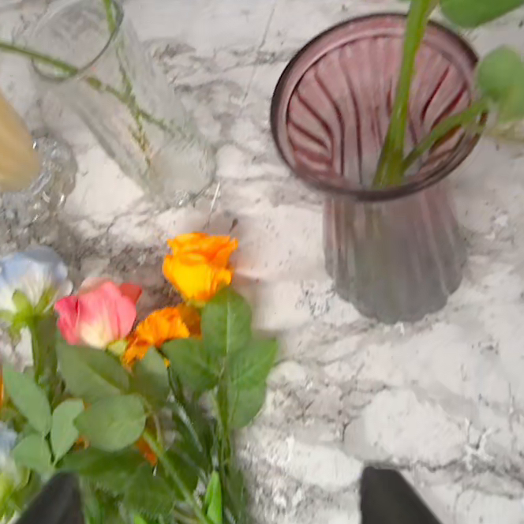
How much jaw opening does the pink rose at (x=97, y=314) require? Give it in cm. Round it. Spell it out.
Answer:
six centimetres
